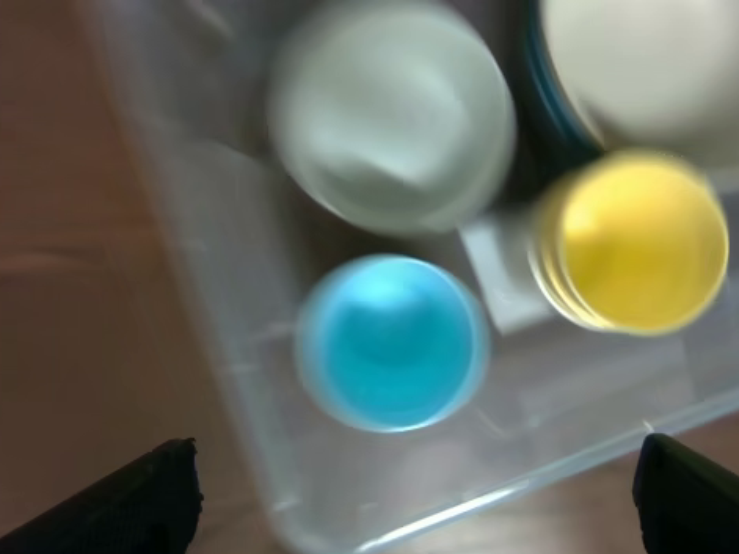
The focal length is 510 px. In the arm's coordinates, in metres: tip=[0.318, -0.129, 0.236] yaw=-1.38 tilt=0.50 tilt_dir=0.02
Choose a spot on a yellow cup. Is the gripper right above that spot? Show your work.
Yellow cup: at (631, 225)
Where the gripper would land: (375, 367)
Gap right in the picture ≈ 0.135 m
Gap up in the picture ≈ 0.073 m
Picture right, in the arm's axes = (cos(yaw), sin(yaw)) = (cos(-1.38), sin(-1.38)) = (0.190, -0.982)
Picture up, in the arm's axes = (-sin(yaw), cos(yaw)) = (0.982, 0.190)
Move = gap right × picture right + gap up × picture up = 0.135 × (0.190, -0.982) + 0.073 × (0.982, 0.190) = (0.097, -0.119) m
New position = tip + move = (0.318, -0.129) + (0.097, -0.119) = (0.415, -0.248) m
Distance to move = √(0.097² + (-0.119)²) = 0.154 m
Lined up (within 0.02 m)? 0.154 ≥ 0.02, so no
